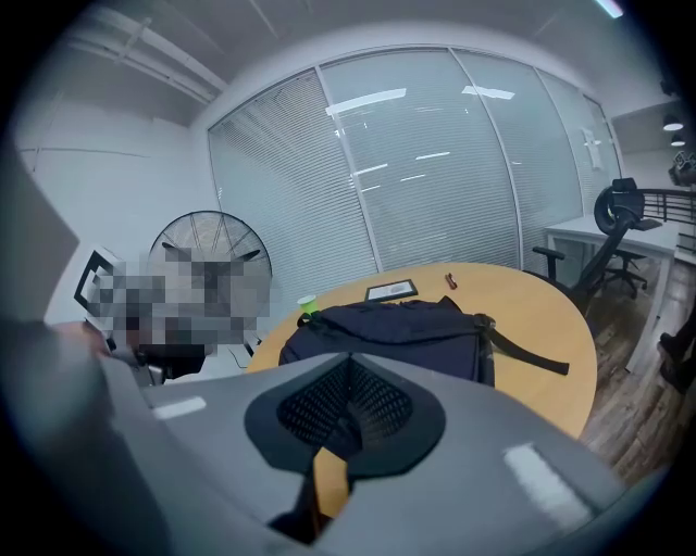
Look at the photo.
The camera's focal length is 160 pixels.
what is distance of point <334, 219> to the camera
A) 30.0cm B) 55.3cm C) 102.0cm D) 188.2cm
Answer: C) 102.0cm
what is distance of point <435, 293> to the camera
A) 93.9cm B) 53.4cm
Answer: B) 53.4cm
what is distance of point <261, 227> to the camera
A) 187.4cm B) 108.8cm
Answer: B) 108.8cm
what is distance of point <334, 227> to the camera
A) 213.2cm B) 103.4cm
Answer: B) 103.4cm
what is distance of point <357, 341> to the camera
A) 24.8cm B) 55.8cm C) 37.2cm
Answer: C) 37.2cm
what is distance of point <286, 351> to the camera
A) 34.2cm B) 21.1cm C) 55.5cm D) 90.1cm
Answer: A) 34.2cm
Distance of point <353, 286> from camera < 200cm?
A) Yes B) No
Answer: A) Yes
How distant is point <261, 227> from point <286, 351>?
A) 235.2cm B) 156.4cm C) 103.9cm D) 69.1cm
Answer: C) 103.9cm
